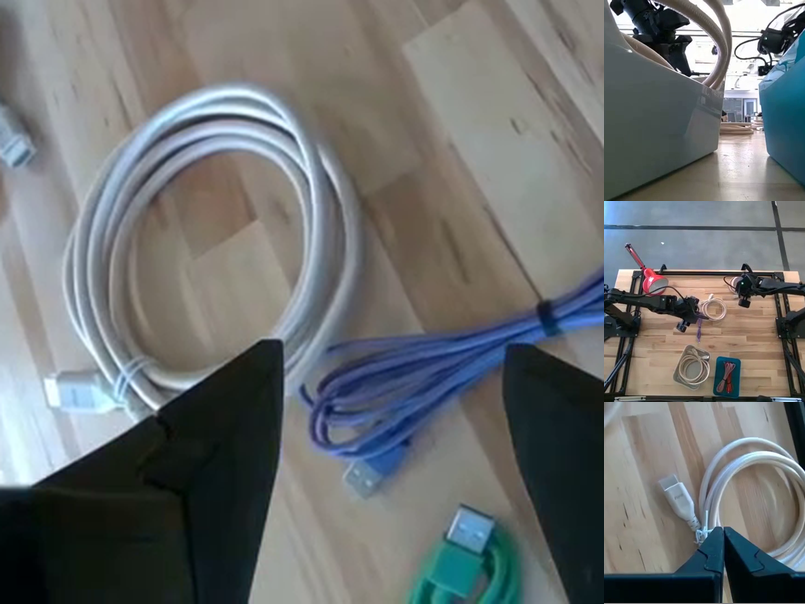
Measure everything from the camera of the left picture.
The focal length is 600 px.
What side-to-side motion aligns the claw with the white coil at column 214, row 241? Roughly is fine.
Left by 3 inches
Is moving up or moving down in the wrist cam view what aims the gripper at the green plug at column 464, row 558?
Down
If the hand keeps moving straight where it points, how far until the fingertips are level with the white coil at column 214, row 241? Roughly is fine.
7 inches
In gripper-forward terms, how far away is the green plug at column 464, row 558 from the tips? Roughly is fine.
2 inches
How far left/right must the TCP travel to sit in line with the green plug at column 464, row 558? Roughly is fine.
Right by 1 inch
